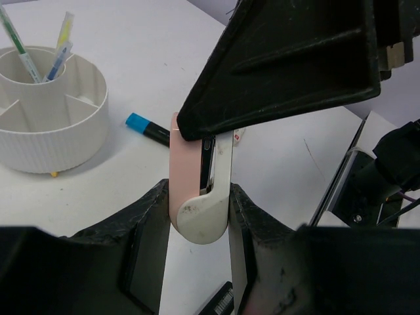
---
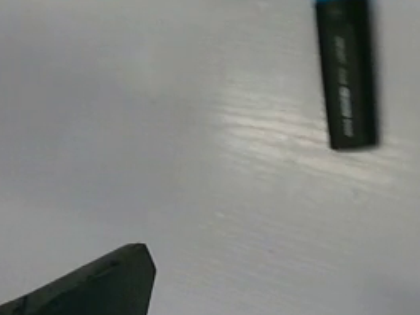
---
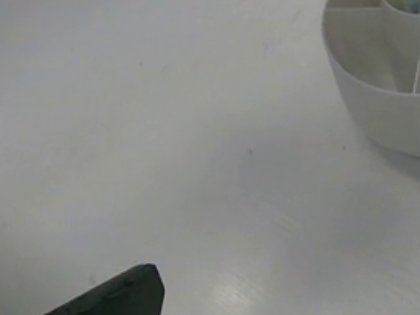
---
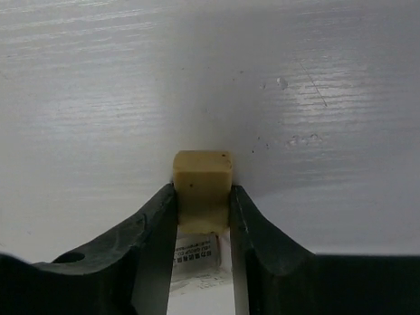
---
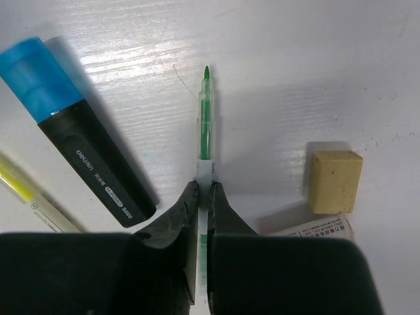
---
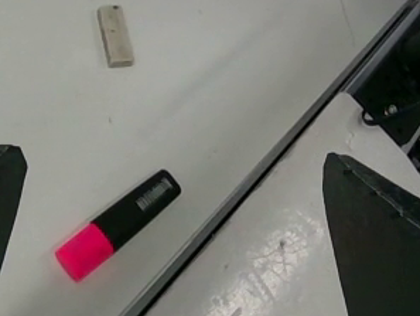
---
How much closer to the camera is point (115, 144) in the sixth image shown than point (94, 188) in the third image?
0.118 metres
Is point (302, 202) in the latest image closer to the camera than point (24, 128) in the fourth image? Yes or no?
No
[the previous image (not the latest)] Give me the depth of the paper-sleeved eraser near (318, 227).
0.140 metres
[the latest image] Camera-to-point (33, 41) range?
0.431 metres
